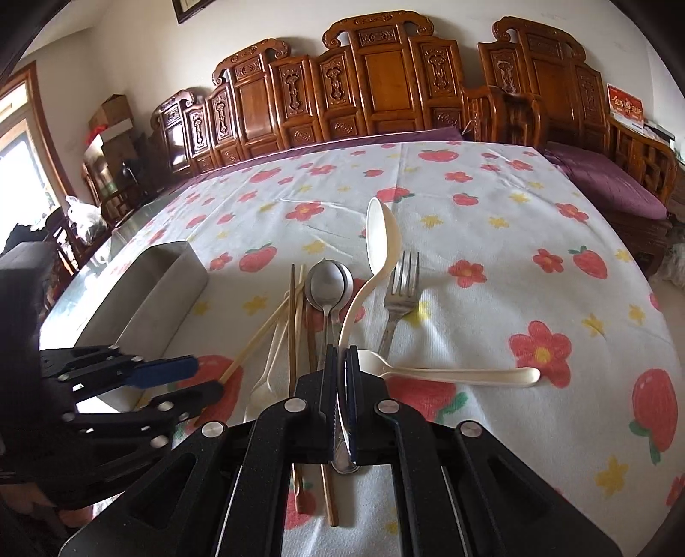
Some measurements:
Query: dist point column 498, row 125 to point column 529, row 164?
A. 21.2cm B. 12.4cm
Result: A
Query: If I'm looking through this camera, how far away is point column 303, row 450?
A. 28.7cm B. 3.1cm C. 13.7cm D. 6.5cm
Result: D
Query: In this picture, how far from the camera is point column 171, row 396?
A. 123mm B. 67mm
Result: A
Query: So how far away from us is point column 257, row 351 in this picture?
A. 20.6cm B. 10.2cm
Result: A
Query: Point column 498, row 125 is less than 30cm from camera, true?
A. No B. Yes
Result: A
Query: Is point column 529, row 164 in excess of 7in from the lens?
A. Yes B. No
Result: A
